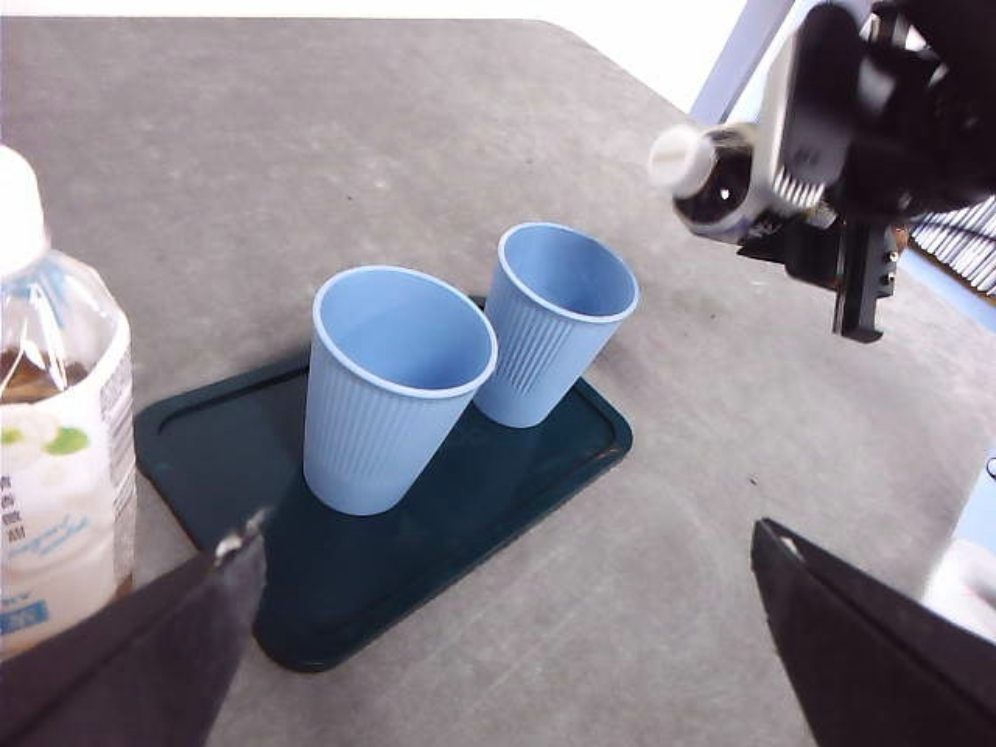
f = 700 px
Q: If a divider is placed between the bottle at [67, 450] and the blue cup at [402, 346], on which side of it in the image does the bottle at [67, 450] end up, right or left?
A: left
Q: If a lamp at the camera lit two equally pale objects, which would get less light, the blue cup at [402, 346] or the bottle at [67, 450]?
A: the blue cup
Q: If the aim is to nudge the blue cup at [402, 346] so it ends up nearer the bottle at [67, 450], should the gripper contact the blue cup at [402, 346] on its left or right side from the camera's perspective?
A: right
Q: If the arm drove the camera straight at either of the blue cup at [402, 346] or the bottle at [67, 450] at the same speed, which would leave less time to stop before impact?
A: the bottle
